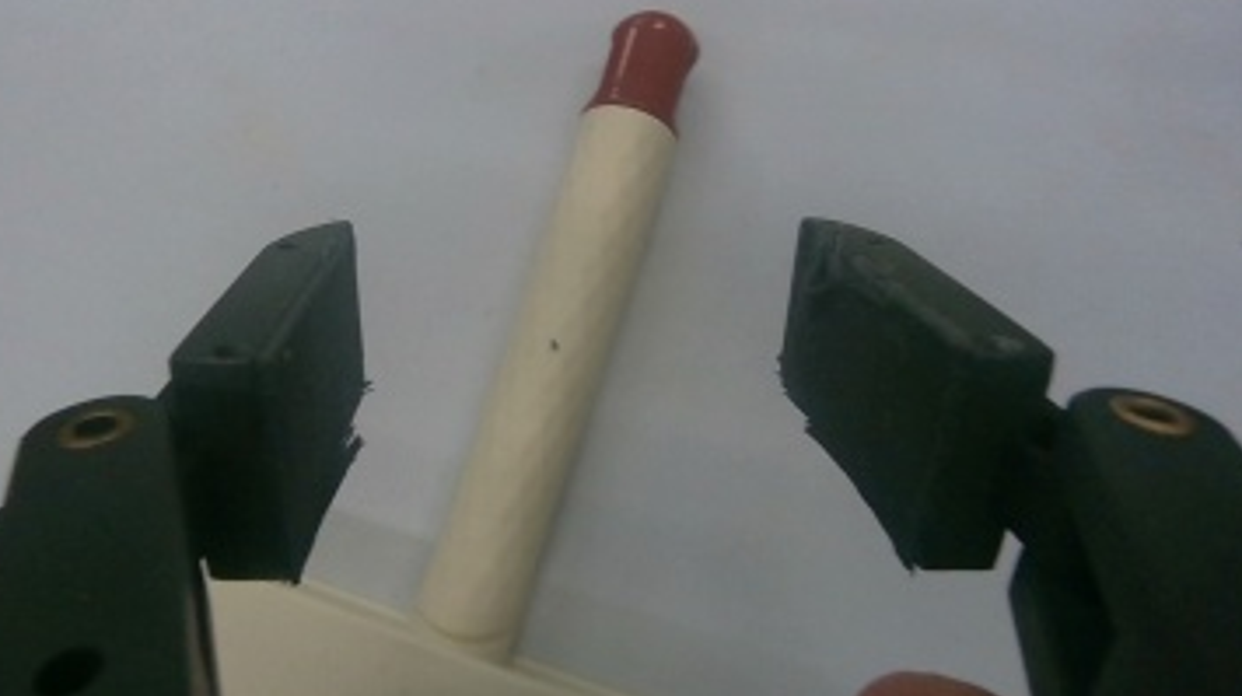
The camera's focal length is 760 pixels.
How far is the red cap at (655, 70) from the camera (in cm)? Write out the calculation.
Actual size ≈ 2.0 cm
Edge pixels: (609, 55), (685, 80)
Apparent size = √((685 - 609)² + (80 - 55)²) = 80 px
Distance from the camera = focal length · actual size / apparent size = 760 · 2.0 / 80 = 19.0 cm
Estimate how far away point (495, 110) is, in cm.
20.4
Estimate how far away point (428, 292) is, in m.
0.186
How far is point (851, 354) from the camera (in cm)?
8.4
